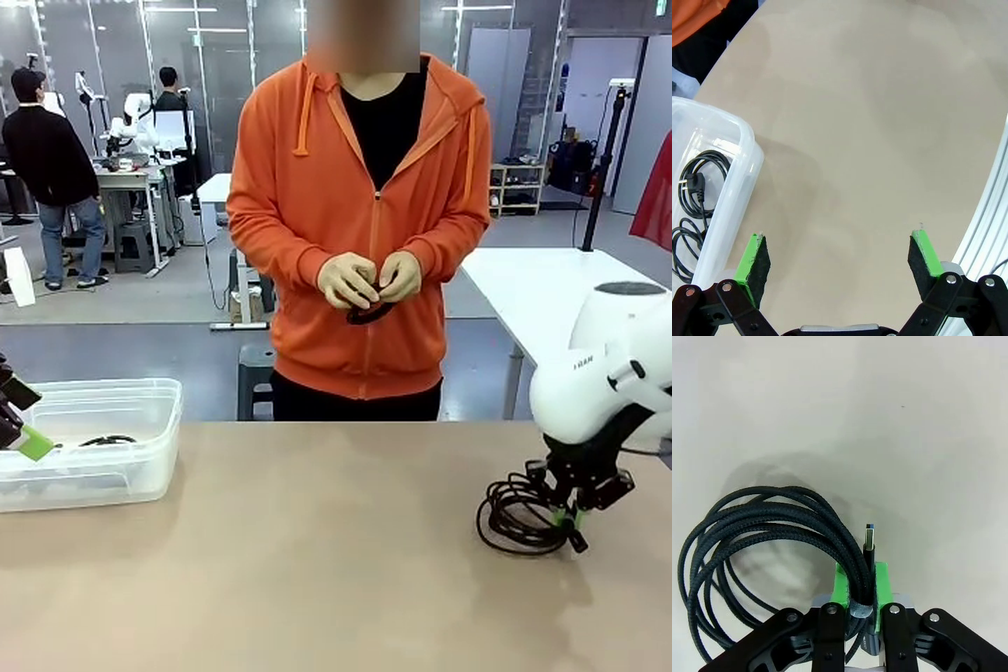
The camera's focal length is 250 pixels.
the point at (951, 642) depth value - 8 centimetres
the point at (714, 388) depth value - 14 centimetres
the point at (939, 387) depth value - 13 centimetres
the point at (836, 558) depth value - 13 centimetres
